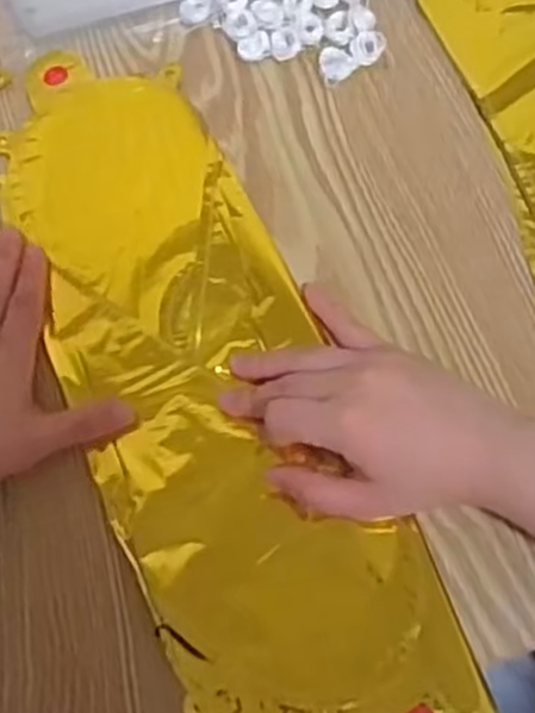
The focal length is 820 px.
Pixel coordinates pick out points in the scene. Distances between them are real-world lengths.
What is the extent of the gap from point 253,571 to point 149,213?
0.662 feet

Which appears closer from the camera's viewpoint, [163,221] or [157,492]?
[157,492]

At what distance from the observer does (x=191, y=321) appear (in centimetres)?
44.6

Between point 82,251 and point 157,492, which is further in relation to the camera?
point 82,251

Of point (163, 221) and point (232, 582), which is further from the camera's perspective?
point (163, 221)

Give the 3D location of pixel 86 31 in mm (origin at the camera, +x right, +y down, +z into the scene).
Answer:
(-117, -209, 512)

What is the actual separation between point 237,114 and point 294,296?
0.417 ft

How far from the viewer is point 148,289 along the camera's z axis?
452mm

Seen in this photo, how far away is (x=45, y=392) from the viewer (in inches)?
17.11

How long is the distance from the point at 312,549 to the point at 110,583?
98mm

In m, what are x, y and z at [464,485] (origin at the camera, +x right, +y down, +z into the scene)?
(0.087, 0.056, 0.374)

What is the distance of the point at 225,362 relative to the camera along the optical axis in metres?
0.440

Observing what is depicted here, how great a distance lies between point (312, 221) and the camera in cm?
46.7

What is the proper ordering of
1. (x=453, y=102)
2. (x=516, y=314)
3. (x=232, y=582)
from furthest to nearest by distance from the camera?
(x=453, y=102), (x=516, y=314), (x=232, y=582)

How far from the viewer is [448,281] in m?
0.452

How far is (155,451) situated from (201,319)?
0.243 ft

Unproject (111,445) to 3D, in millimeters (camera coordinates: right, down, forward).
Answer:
(-79, 45, 428)

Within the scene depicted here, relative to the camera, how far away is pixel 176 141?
0.480 metres

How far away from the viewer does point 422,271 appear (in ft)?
1.491

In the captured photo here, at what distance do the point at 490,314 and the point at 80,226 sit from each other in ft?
0.765

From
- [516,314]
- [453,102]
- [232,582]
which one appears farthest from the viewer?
[453,102]

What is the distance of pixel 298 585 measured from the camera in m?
0.401

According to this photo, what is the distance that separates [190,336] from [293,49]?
0.198 meters
